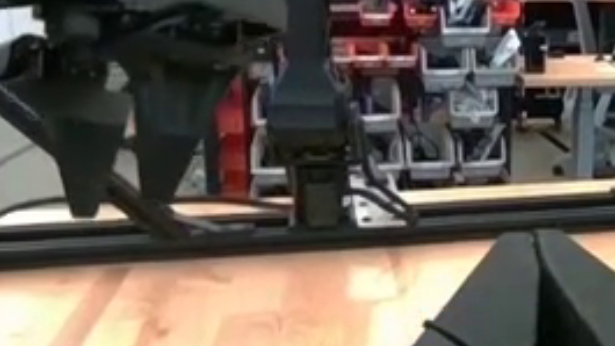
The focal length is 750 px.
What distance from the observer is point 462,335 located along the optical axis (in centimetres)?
7.1

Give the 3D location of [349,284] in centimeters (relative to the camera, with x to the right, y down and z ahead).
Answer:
(3.8, 9.4, 64.3)

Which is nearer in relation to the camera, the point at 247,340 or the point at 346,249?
the point at 247,340

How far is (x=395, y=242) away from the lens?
2.376 feet

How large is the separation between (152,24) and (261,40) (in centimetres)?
4.9

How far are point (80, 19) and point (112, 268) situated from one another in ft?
1.220

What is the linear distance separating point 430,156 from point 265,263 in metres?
1.523

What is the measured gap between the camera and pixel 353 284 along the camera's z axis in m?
0.643

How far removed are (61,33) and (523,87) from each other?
6.005ft

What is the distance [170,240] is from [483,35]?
58.19 inches

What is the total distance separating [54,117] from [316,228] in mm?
369

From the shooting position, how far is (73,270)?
711 mm

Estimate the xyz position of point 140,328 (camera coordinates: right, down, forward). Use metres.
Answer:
(-0.120, 0.115, 0.598)

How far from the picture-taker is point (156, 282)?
2.222ft

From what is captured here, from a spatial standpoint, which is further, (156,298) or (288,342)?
(156,298)

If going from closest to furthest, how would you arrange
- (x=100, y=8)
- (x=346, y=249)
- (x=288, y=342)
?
1. (x=100, y=8)
2. (x=288, y=342)
3. (x=346, y=249)

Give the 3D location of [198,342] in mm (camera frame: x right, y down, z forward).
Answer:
(-74, 120, 566)

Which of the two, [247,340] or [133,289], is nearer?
[247,340]

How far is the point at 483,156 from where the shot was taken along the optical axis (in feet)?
7.136

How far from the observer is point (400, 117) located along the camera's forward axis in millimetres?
2143

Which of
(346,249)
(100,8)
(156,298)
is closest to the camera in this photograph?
(100,8)

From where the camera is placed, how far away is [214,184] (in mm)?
2462

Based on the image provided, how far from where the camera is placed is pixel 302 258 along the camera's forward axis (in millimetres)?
708
